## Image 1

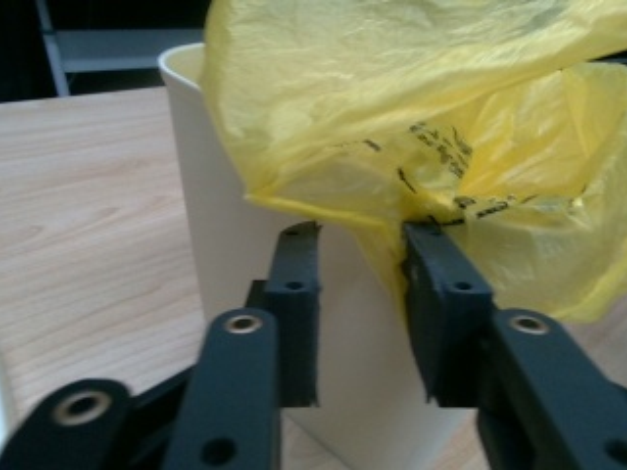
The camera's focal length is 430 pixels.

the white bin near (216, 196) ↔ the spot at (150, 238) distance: 152 mm
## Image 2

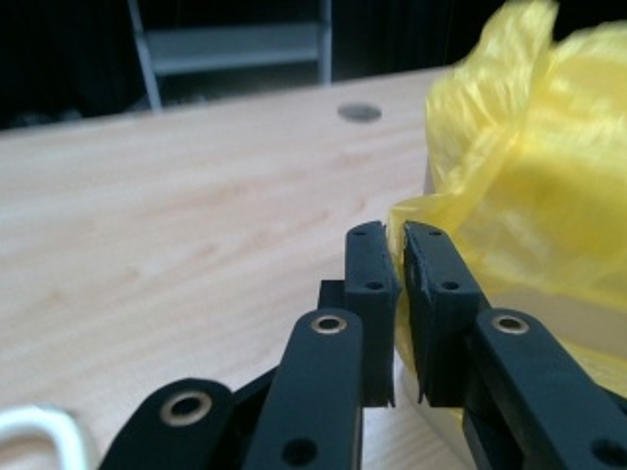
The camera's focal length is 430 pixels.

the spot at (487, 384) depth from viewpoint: 67 mm
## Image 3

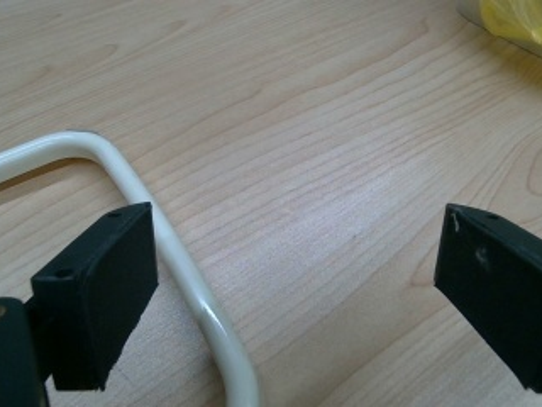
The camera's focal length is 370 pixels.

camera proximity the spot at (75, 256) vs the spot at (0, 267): The spot at (75, 256)
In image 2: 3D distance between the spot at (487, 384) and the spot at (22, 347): 242 mm
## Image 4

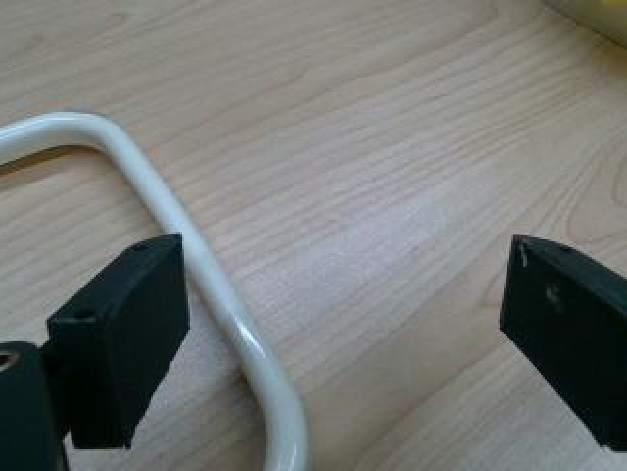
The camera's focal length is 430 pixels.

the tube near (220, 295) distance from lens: 115 mm
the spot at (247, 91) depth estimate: 189 mm
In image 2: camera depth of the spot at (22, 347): 230 mm
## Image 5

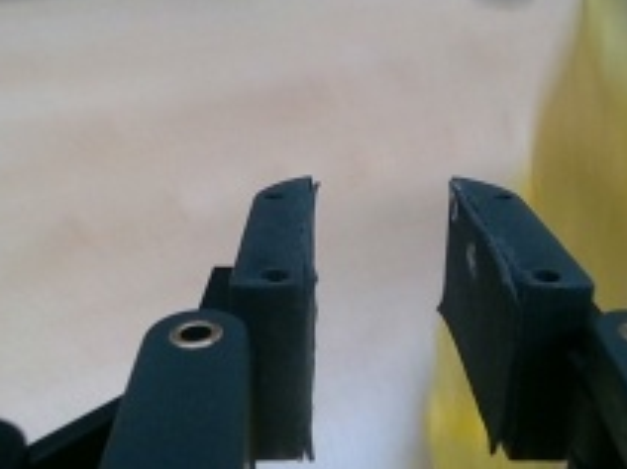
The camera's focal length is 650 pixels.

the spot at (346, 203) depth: 281 mm
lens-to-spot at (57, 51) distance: 362 mm
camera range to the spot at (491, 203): 93 mm
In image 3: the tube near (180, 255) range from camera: 128 mm
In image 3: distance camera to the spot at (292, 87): 208 mm
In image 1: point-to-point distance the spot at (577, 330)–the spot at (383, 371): 202 mm
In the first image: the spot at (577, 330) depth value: 269 mm
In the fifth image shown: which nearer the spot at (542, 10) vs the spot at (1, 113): The spot at (1, 113)
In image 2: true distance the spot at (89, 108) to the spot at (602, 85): 2026 mm
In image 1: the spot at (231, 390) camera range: 54 mm
